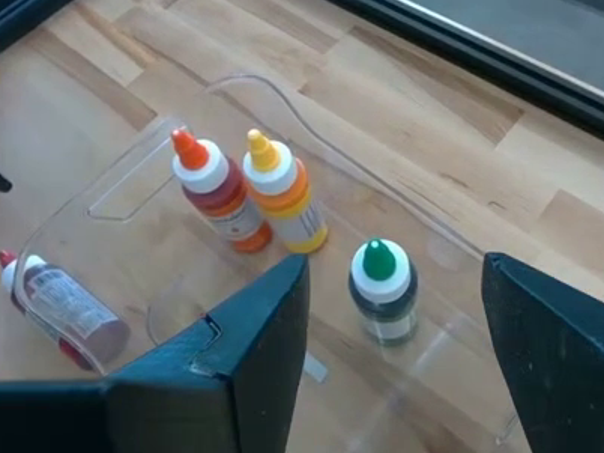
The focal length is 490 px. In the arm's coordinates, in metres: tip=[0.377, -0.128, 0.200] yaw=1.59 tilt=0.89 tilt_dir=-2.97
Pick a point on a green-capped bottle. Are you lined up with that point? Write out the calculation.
Green-capped bottle: at (382, 289)
Spot straight below the gripper: (440, 404)
Gap right in the image ≈ -0.019 m
Gap up in the image ≈ 0.035 m
Image right, in the arm's axes = (cos(yaw), sin(yaw)) = (cos(1.59), sin(1.59)) = (-0.019, 1.000)
Image up, in the arm's axes = (-sin(yaw), cos(yaw)) = (-1.000, -0.019)
Move = gap right * image right + gap up * image up = -0.019 * (-0.019, 1.000) + 0.035 * (-1.000, -0.019) = (-0.035, -0.020) m
Target = tip + move = (0.377, -0.128) + (-0.035, -0.020) = (0.342, -0.148) m
Distance to move = sqrt((-0.035)^2 + (-0.020)^2) = 0.040 m
Lined up (within 0.02 m)? 0.040 >= 0.02, so no
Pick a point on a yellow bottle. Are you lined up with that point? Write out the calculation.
Yellow bottle: at (283, 197)
Spot straight below the gripper: (440, 404)
Gap right in the image ≈ -0.076 m
Gap up in the image ≈ 0.096 m
Image right, in the arm's axes = (cos(yaw), sin(yaw)) = (cos(1.59), sin(1.59)) = (-0.019, 1.000)
Image up, in the arm's axes = (-sin(yaw), cos(yaw)) = (-1.000, -0.019)
Move = gap right * image right + gap up * image up = -0.076 * (-0.019, 1.000) + 0.096 * (-1.000, -0.019) = (-0.095, -0.078) m
Target = tip + move = (0.377, -0.128) + (-0.095, -0.078) = (0.282, -0.206) m
Distance to move = sqrt((-0.095)^2 + (-0.078)^2) = 0.123 m
Lined up (within 0.02 m)? 0.123 >= 0.02, so no
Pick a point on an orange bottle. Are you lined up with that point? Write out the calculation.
Orange bottle: at (215, 191)
Spot straight below the gripper: (440, 404)
Gap right in the image ≈ -0.115 m
Gap up in the image ≈ 0.101 m
Image right, in the arm's axes = (cos(yaw), sin(yaw)) = (cos(1.59), sin(1.59)) = (-0.019, 1.000)
Image up, in the arm's axes = (-sin(yaw), cos(yaw)) = (-1.000, -0.019)
Move = gap right * image right + gap up * image up = -0.115 * (-0.019, 1.000) + 0.101 * (-1.000, -0.019) = (-0.099, -0.117) m
Target = tip + move = (0.377, -0.128) + (-0.099, -0.117) = (0.278, -0.245) m
Distance to move = sqrt((-0.099)^2 + (-0.117)^2) = 0.153 m
Lined up (within 0.02 m)? 0.153 >= 0.02, so no
